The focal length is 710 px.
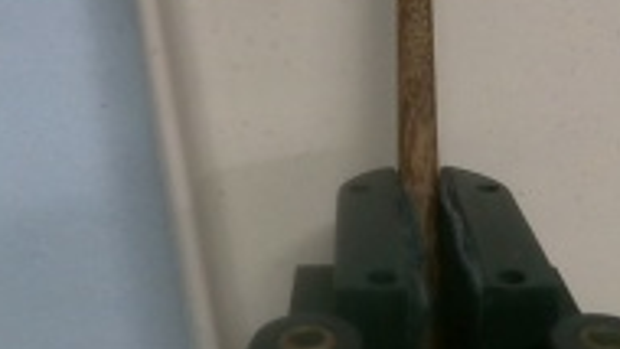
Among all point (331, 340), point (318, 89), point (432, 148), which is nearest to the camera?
point (331, 340)

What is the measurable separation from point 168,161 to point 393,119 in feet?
0.125

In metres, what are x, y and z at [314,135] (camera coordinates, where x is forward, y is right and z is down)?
(0.120, 0.001, -0.007)

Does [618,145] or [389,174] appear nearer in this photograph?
[389,174]

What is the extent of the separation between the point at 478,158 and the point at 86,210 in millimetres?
67

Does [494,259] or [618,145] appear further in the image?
[618,145]

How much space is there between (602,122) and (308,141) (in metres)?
0.059

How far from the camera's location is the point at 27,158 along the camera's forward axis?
109 mm

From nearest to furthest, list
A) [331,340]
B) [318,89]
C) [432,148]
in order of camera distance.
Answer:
1. [331,340]
2. [432,148]
3. [318,89]

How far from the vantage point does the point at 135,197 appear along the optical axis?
11.1cm

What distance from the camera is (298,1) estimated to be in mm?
128

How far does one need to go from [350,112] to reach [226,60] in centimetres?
2.3

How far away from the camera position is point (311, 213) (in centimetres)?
11.6

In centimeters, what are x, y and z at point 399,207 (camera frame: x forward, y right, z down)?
(9.1, 1.2, 0.4)

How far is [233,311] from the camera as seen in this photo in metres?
0.108

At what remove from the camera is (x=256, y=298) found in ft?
0.359

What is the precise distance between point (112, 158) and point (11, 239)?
19 mm

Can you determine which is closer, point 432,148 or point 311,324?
point 311,324

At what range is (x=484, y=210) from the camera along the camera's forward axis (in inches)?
3.47

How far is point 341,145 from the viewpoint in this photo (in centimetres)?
11.9

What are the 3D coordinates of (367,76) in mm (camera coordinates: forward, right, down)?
(126, 10, -17)

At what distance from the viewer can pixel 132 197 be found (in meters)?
0.111
